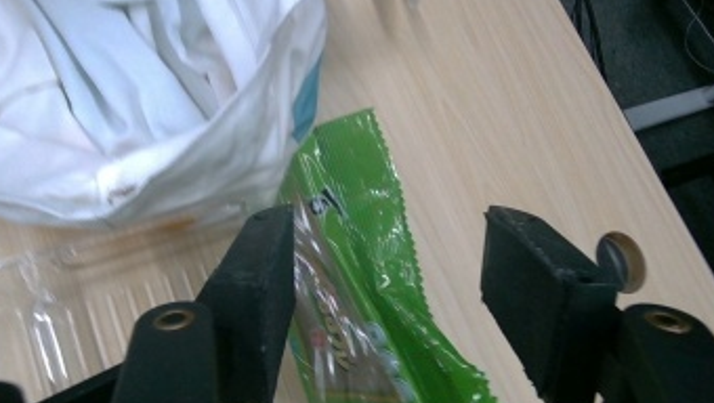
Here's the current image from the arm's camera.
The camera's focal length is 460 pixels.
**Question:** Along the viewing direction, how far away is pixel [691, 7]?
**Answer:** around 152.3 cm

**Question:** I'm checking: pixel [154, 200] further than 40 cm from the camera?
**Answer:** no

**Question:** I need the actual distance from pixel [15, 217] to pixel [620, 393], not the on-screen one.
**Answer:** around 23.1 cm

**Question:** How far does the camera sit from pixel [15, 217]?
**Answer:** around 19.7 cm

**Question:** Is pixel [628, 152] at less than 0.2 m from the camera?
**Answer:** no

